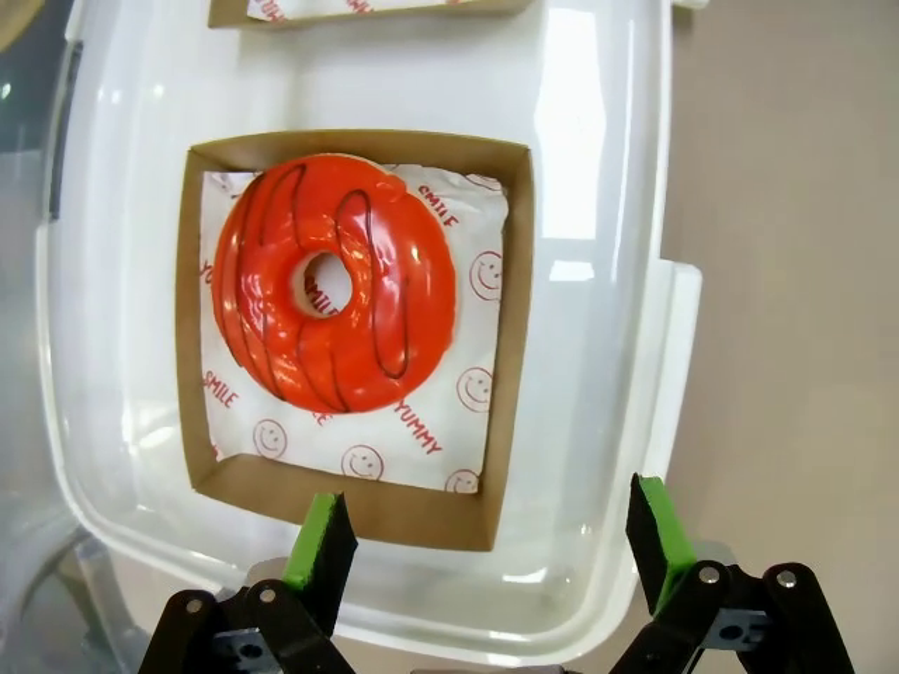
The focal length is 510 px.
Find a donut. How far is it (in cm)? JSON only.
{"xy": [360, 358], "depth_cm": 16.5}
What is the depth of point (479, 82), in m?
0.176
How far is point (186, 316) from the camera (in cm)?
18.7
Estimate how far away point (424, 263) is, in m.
0.160
